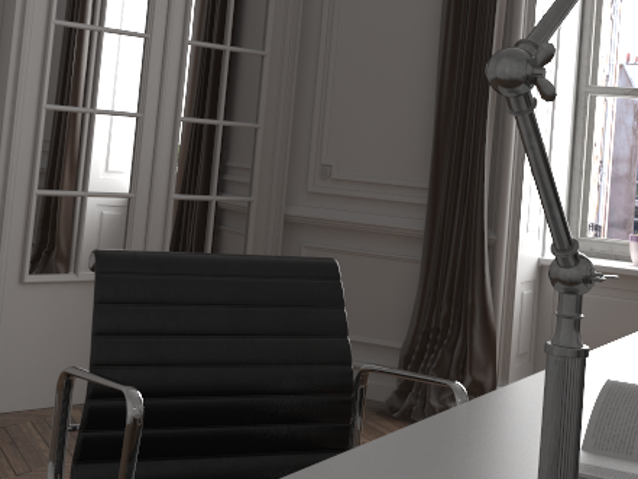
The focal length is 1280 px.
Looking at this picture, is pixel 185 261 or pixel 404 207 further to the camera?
pixel 404 207

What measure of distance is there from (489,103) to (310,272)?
3.27 metres

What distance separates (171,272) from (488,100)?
350 cm

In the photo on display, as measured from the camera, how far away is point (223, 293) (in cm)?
228

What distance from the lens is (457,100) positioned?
5.61 meters

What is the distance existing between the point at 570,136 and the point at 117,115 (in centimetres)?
221

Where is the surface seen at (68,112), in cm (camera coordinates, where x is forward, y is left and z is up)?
(507, 99, 50)

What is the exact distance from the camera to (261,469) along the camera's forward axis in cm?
231

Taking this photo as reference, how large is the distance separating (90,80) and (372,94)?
4.56 feet

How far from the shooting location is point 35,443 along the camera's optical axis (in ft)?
15.2

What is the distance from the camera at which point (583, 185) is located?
626 cm

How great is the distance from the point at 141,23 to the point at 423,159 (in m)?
1.42

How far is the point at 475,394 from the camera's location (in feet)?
18.0

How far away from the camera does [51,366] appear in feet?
17.0

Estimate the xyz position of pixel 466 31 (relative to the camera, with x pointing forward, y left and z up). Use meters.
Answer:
(5.57, -0.65, 0.91)

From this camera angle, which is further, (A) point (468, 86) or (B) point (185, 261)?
(A) point (468, 86)

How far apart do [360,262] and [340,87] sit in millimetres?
813

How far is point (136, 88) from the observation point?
530cm

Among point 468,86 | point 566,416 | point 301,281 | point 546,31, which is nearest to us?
point 546,31

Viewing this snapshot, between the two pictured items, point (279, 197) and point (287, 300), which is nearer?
point (287, 300)

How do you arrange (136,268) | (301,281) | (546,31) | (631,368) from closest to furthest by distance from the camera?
(546,31)
(136,268)
(301,281)
(631,368)

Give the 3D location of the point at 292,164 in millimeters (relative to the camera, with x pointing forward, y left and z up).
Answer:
(6082, 123, 356)

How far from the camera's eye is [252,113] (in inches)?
229
